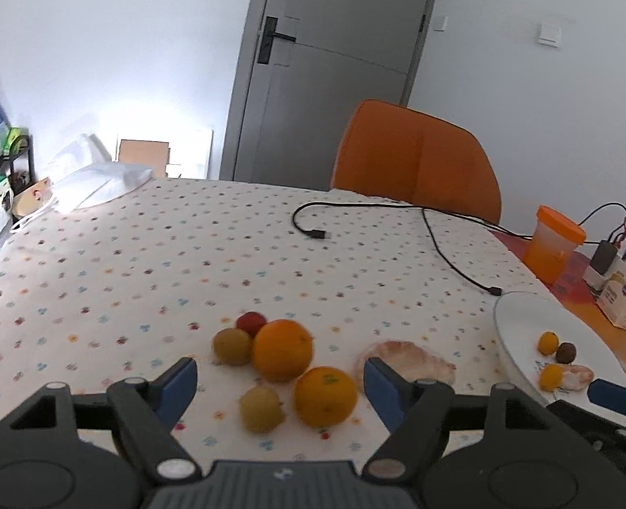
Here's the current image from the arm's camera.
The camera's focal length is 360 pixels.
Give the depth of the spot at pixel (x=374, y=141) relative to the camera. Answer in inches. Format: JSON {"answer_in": 30.2}
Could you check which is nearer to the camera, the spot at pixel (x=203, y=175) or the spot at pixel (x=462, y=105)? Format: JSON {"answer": "spot at pixel (x=462, y=105)"}
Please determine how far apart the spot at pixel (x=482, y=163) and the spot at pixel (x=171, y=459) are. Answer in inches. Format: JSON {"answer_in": 38.0}
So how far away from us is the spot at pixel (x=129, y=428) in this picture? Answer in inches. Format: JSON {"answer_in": 2.6}
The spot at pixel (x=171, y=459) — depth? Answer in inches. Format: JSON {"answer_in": 2.3}
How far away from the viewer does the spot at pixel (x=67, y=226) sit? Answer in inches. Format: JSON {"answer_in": 12.8}
